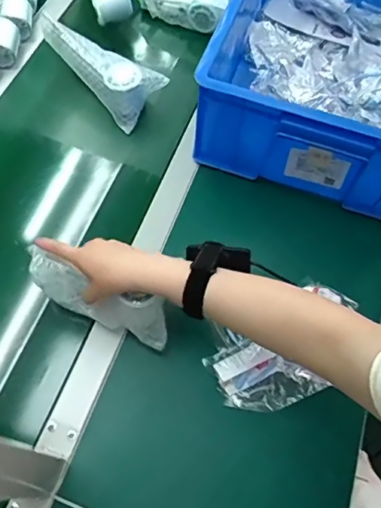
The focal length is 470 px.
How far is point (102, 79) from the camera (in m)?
0.704
